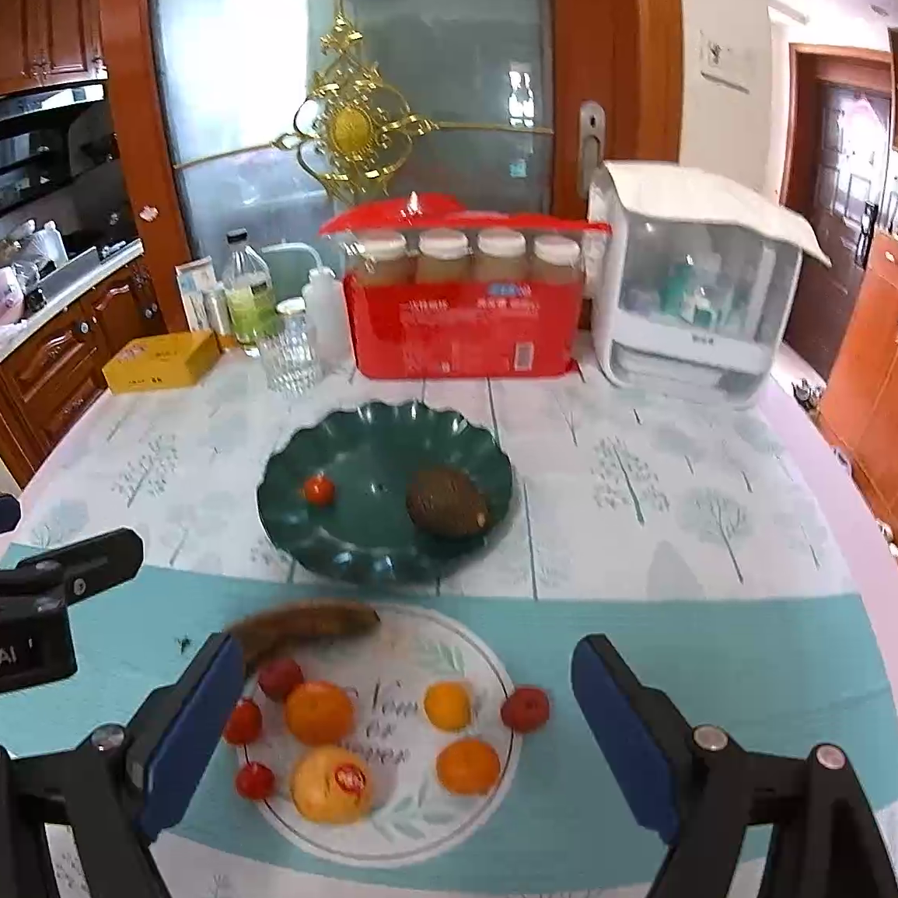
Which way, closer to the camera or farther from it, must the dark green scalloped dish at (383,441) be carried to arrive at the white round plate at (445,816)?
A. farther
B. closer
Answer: B. closer
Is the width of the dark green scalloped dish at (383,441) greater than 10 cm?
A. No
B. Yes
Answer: B. Yes
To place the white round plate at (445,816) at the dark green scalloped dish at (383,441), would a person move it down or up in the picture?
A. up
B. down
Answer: A. up
